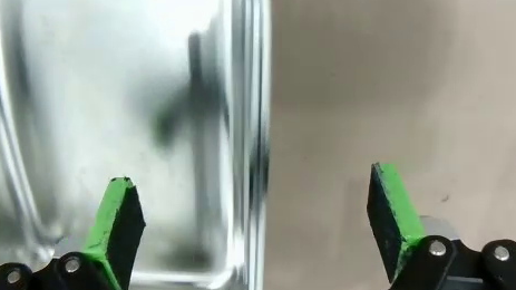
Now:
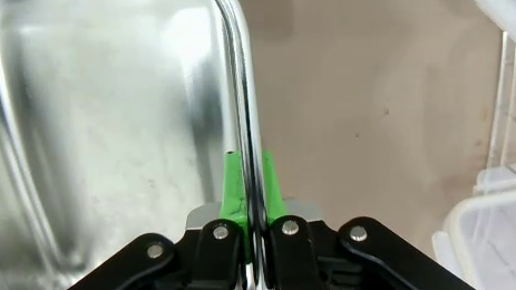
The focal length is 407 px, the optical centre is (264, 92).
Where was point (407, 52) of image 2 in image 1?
[495, 121]
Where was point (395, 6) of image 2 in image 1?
[497, 51]
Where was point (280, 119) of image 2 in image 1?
[294, 196]
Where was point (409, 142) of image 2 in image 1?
[462, 234]
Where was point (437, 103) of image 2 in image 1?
[510, 188]
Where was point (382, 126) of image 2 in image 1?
[436, 215]
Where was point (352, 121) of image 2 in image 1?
hidden
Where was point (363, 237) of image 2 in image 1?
on the gripper
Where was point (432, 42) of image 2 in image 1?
out of view
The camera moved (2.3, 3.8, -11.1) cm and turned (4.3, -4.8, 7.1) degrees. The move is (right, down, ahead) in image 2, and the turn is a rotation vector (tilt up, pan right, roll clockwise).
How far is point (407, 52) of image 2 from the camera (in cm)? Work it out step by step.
In image 1: (495, 121)
Lens distortion: too large to triangulate
Depth ≈ 26.6 cm
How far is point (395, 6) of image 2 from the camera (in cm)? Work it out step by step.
In image 1: (497, 51)
Lens distortion: too large to triangulate
Depth ≈ 25.8 cm
